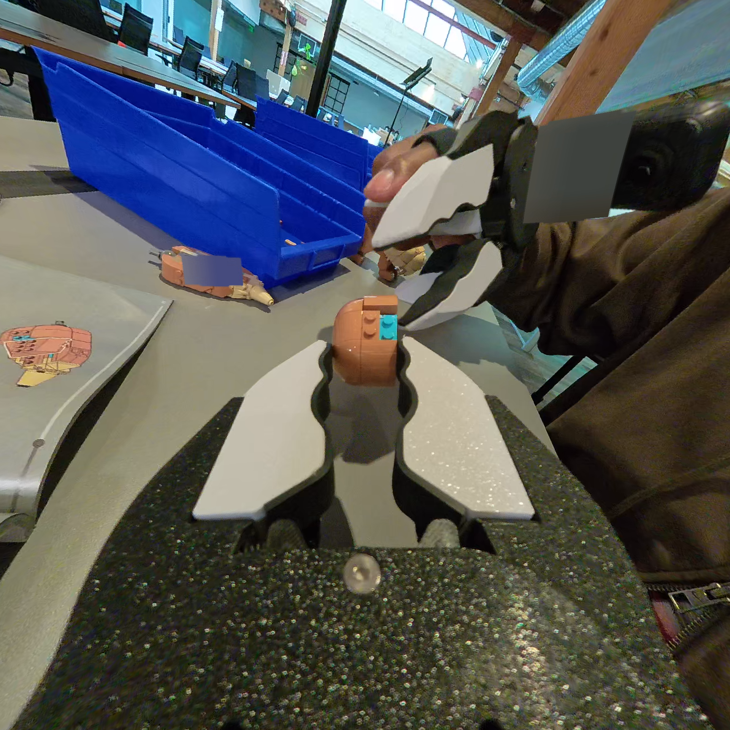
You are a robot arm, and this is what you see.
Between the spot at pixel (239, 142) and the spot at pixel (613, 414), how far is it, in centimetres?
58.7cm.
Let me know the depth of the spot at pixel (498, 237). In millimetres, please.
201mm.
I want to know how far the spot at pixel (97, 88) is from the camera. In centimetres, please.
27.1cm.
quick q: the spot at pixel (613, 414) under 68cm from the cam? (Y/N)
Y.
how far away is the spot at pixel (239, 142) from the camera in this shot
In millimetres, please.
454mm.
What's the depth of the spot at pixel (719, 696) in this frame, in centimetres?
17.2cm.
